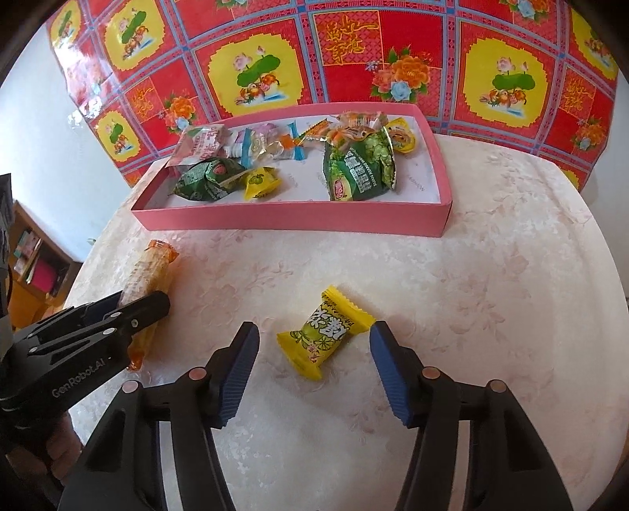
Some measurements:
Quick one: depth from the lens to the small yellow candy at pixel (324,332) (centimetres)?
11.2 centimetres
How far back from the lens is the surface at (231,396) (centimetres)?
7.4 centimetres
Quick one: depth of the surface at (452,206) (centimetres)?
16.6 centimetres
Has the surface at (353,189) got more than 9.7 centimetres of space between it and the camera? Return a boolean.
true
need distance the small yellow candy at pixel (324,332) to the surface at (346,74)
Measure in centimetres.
25.6 centimetres
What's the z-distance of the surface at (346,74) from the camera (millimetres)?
202 millimetres
